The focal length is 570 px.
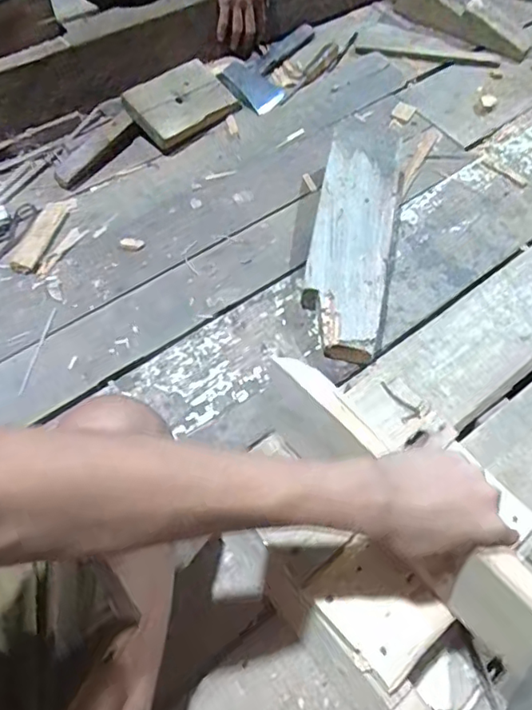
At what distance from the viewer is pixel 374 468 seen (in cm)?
38.2

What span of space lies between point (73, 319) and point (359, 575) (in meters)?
0.49

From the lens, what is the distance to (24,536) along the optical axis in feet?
0.92

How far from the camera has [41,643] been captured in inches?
15.56

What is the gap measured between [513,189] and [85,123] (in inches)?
28.00

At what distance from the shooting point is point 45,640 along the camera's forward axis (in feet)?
1.30

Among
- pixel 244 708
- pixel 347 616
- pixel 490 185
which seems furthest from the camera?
pixel 490 185

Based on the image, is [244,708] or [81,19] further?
[81,19]

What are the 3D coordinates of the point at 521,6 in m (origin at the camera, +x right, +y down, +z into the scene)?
(0.552, -0.753, 1.231)

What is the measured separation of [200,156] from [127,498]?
0.75 meters

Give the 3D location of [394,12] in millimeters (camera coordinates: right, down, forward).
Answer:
(263, -703, 1167)

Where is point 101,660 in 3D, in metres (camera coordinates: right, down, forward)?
(-0.117, 0.216, 0.404)

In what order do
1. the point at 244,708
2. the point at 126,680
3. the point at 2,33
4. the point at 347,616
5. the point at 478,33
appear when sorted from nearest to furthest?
the point at 126,680 → the point at 347,616 → the point at 244,708 → the point at 2,33 → the point at 478,33

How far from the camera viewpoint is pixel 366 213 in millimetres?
800

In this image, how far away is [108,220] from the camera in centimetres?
85.5

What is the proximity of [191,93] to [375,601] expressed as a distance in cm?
82.3

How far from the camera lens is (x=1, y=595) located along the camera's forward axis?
394 mm

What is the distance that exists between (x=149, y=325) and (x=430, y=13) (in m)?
0.89

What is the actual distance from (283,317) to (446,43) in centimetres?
74.8

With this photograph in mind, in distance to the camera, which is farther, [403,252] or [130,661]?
[403,252]

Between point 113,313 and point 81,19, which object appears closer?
point 113,313

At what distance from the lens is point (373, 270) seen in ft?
2.49

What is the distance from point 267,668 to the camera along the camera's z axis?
1.834ft
